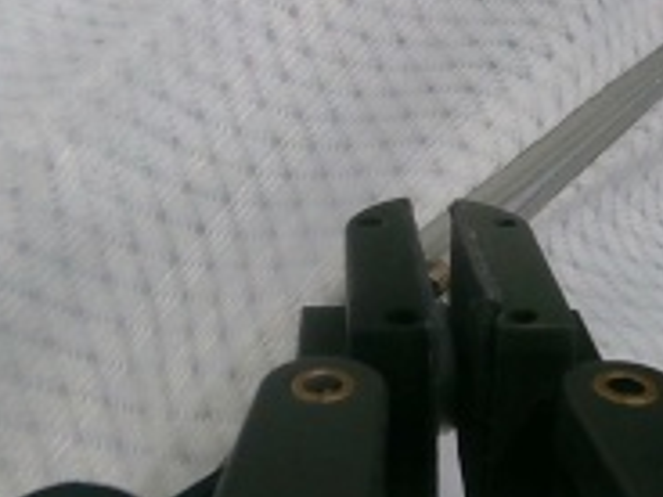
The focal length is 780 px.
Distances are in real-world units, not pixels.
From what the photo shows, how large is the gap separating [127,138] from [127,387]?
49mm

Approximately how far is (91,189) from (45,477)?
54mm

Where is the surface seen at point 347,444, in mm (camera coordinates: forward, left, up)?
(68, -1, -17)

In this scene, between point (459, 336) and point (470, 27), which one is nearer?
point (459, 336)

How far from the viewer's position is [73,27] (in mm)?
175

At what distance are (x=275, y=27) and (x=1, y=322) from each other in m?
0.080

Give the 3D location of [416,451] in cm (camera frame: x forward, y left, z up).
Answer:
(8.5, -0.9, -2.2)

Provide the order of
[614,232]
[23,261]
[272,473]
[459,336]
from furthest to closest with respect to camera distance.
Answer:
[614,232] > [23,261] > [459,336] > [272,473]

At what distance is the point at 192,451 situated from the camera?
14.0 cm

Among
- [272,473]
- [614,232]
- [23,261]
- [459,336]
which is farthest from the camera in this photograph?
[614,232]

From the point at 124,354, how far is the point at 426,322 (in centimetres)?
7.8

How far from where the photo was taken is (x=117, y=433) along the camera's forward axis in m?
0.140

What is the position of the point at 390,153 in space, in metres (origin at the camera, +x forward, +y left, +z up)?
(0.153, -0.012, 0.018)

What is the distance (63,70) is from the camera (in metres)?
0.166

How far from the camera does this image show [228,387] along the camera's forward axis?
0.470ft

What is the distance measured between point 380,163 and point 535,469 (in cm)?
8.2

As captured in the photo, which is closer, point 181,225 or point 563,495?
point 563,495

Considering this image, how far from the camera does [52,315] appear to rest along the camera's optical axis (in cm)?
14.4

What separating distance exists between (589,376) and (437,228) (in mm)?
63

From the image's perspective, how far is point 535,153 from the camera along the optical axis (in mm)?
160

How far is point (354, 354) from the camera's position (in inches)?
3.33

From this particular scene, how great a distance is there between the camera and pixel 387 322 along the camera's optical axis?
3.41 inches
